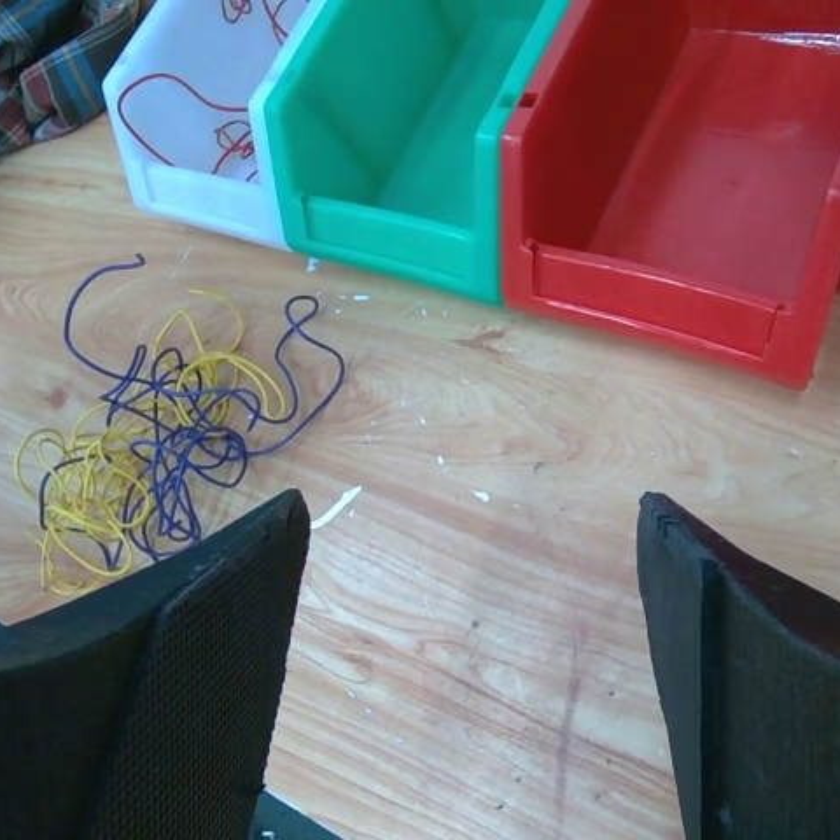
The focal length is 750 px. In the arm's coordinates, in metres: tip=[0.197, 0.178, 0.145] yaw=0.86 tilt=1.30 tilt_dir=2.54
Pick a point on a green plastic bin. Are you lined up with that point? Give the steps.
Green plastic bin: pixel (399, 88)
Going straight down, the gripper lands at: (624, 618)
Offset right in the picture ≈ -0.091 m
Offset up in the picture ≈ 0.259 m
Picture right, in the arm's axes = (cos(yaw), sin(yaw)) = (cos(0.86), sin(0.86)) = (0.652, 0.758)
Picture up, in the arm's axes = (-sin(yaw), cos(yaw)) = (-0.758, 0.652)
Move = offset right · picture right + offset up · picture up = -0.091 · (0.652, 0.758) + 0.259 · (-0.758, 0.652) = (-0.256, 0.100) m
Goal = tip + move = (0.197, 0.178) + (-0.256, 0.100) = (-0.059, 0.278) m
Distance to move = √((-0.256)² + 0.100²) = 0.275 m
Lined up (within 0.02 m)? 0.275 ≥ 0.02, so no
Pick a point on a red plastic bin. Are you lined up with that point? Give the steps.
Red plastic bin: pixel (699, 140)
Going straight down, the gripper lands at: (624, 618)
Offset right in the picture ≈ 0.047 m
Offset up in the picture ≈ 0.200 m
Picture right, in the arm's axes = (cos(yaw), sin(yaw)) = (cos(0.86), sin(0.86)) = (0.652, 0.758)
Picture up, in the arm's axes = (-sin(yaw), cos(yaw)) = (-0.758, 0.652)
Move = offset right · picture right + offset up · picture up = 0.047 · (0.652, 0.758) + 0.200 · (-0.758, 0.652) = (-0.121, 0.166) m
Goal = tip + move = (0.197, 0.178) + (-0.121, 0.166) = (0.076, 0.344) m
Distance to move = √((-0.121)² + 0.166²) = 0.205 m
Lined up (within 0.02 m)? 0.205 ≥ 0.02, so no
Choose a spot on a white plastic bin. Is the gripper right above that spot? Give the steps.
White plastic bin: pixel (184, 79)
Going straight down, the gripper lands at: (624, 618)
Offset right in the picture ≈ -0.212 m
Offset up in the picture ≈ 0.288 m
Picture right, in the arm's axes = (cos(yaw), sin(yaw)) = (cos(0.86), sin(0.86)) = (0.652, 0.758)
Picture up, in the arm's axes = (-sin(yaw), cos(yaw)) = (-0.758, 0.652)
Move = offset right · picture right + offset up · picture up = -0.212 · (0.652, 0.758) + 0.288 · (-0.758, 0.652) = (-0.357, 0.027) m
Goal = tip + move = (0.197, 0.178) + (-0.357, 0.027) = (-0.160, 0.205) m
Distance to move = √((-0.357)² + 0.027²) = 0.358 m
Lined up (within 0.02 m)? 0.358 ≥ 0.02, so no
